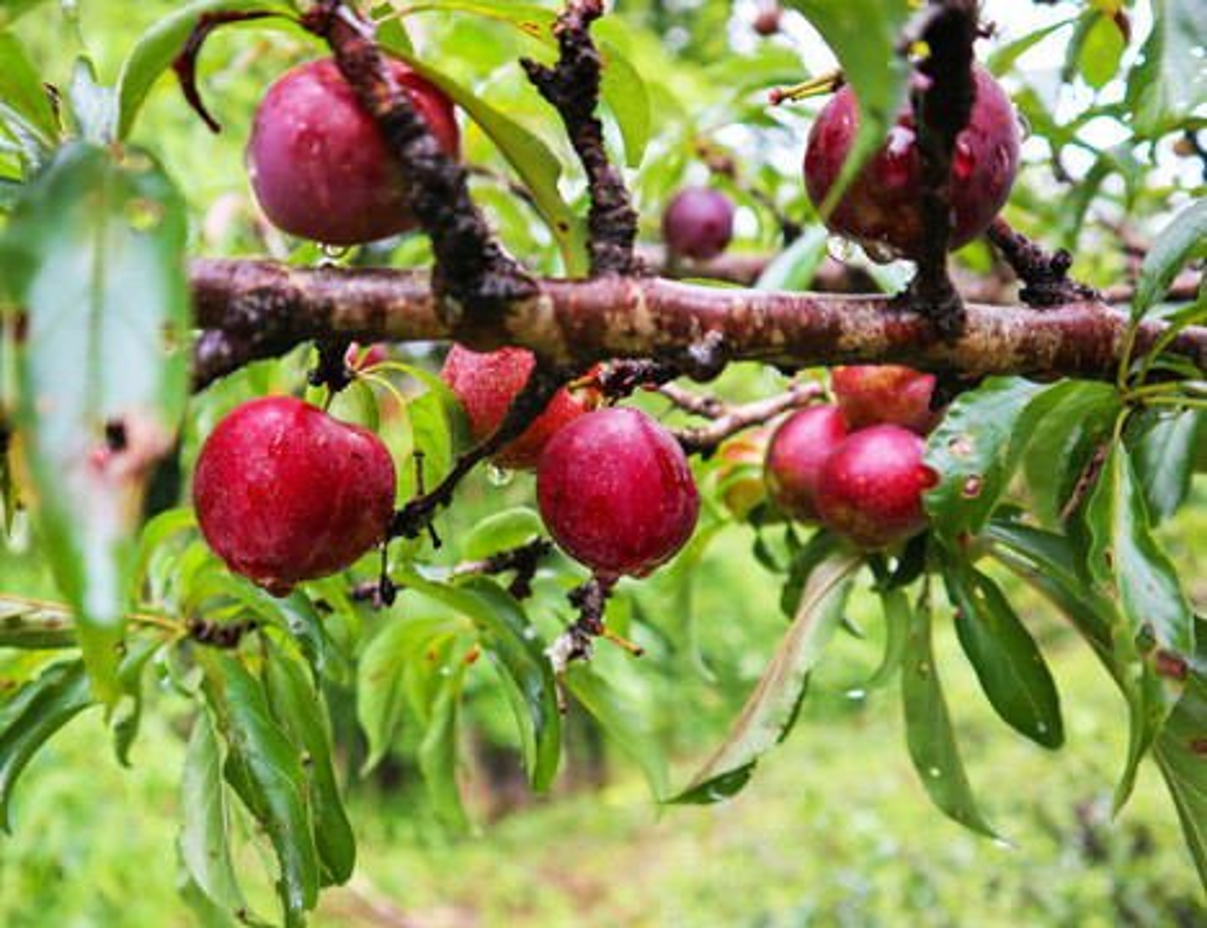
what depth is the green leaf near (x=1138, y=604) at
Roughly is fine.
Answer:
The green leaf near (x=1138, y=604) is at a depth of 32 cm.
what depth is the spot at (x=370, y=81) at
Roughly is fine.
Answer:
The spot at (x=370, y=81) is at a depth of 30 cm.
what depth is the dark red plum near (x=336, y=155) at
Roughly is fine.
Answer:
The dark red plum near (x=336, y=155) is at a depth of 31 cm.
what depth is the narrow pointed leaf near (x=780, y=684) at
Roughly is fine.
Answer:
The narrow pointed leaf near (x=780, y=684) is at a depth of 42 cm.
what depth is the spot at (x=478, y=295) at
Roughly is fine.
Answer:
The spot at (x=478, y=295) is at a depth of 30 cm.
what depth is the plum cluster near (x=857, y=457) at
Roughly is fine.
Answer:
The plum cluster near (x=857, y=457) is at a depth of 45 cm.
